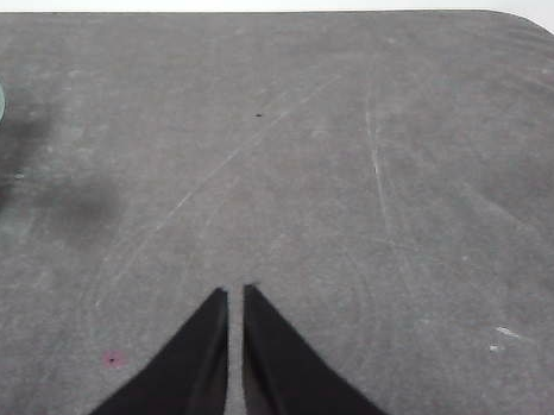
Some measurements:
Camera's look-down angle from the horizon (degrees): 37
